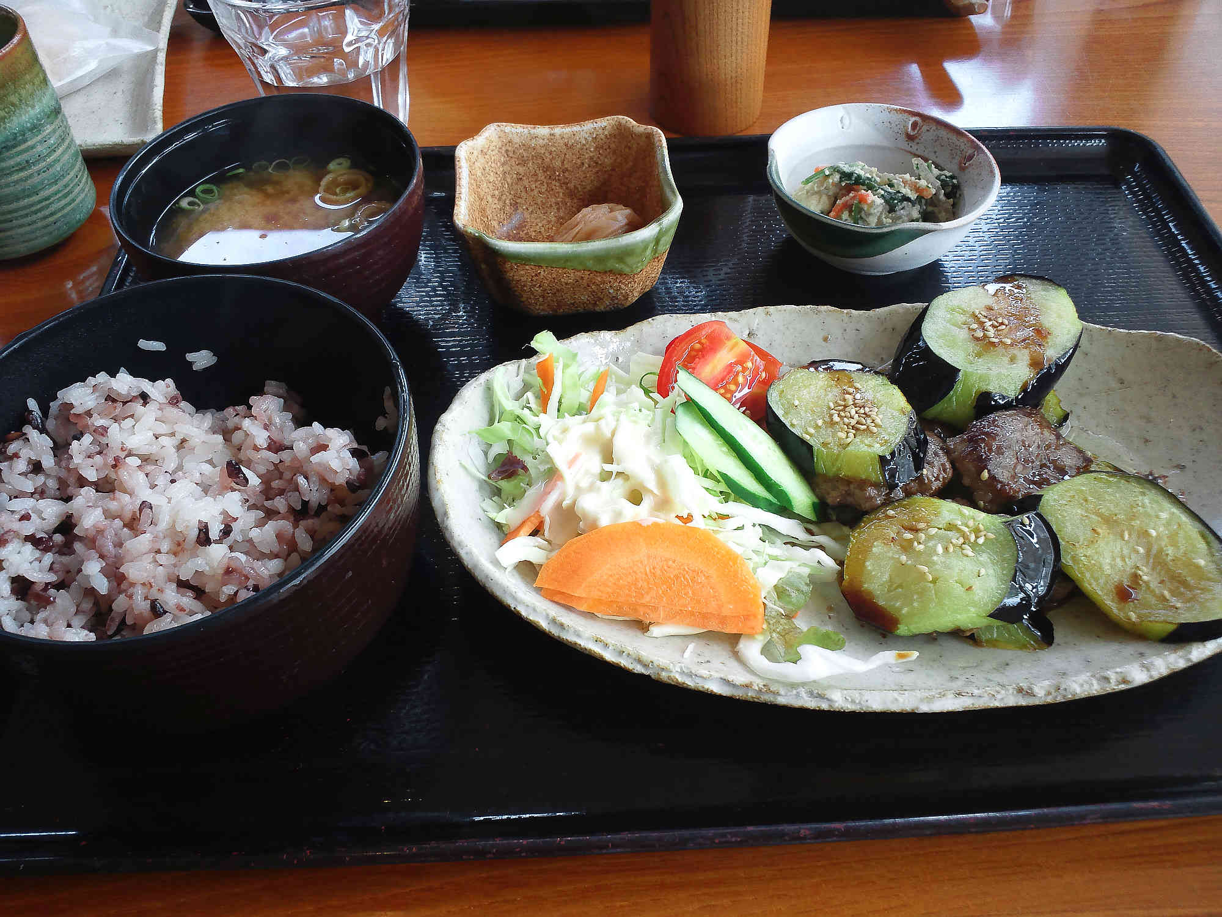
> farther from camera: the miso soup bowl located at (281, 137) than the grilled beef patty located at (1013, 457)?
(A) Yes (B) No
A
> Depth estimate for the carrot slice located at (657, 576), please.
(A) 65cm (B) 313cm (C) 143cm (D) 30cm
D
> How far into the scene is the grilled eggplant slice located at (953, 572), counting from the camera?
(A) 29cm (B) 6cm (C) 13cm
A
